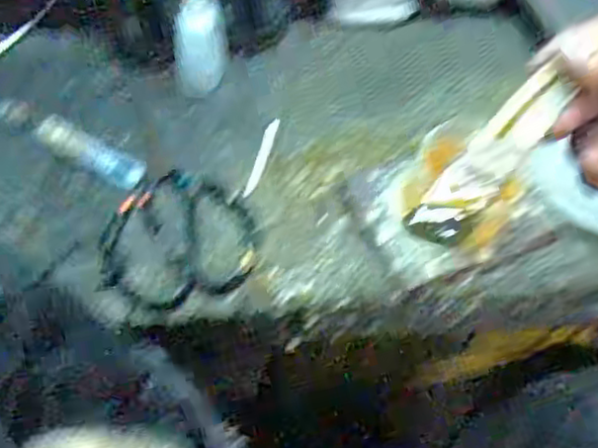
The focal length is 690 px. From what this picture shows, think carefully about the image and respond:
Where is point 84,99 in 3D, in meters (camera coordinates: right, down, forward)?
(-0.168, -0.097, 0.536)

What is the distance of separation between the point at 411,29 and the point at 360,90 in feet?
0.26

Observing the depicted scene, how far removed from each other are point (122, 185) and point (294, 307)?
150 mm

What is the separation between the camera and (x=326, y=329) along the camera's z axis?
1.439 ft

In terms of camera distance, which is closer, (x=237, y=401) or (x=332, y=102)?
(x=237, y=401)

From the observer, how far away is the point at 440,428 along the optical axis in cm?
45.3

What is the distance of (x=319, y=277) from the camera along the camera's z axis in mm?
442

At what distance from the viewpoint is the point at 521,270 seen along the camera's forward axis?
455 mm

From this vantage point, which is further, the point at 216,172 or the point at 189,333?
the point at 216,172

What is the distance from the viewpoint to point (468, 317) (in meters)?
0.46

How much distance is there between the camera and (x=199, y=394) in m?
0.41

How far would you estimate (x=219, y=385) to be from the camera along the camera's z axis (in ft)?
1.37

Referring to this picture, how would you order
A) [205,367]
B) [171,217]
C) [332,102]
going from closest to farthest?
1. [205,367]
2. [171,217]
3. [332,102]

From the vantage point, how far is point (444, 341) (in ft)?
1.49

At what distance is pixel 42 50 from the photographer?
0.56 metres

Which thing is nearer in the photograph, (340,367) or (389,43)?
(340,367)

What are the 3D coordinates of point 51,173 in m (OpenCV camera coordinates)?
(-0.174, -0.036, 0.484)

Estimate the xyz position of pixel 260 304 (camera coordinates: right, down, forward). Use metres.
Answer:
(-0.024, 0.050, 0.436)

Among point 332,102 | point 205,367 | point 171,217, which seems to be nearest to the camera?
point 205,367

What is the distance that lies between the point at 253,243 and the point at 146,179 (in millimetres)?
95

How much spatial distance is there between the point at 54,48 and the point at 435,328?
37.8 cm

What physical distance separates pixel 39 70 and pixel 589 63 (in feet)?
1.39

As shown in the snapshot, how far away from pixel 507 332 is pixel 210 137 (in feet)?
0.83
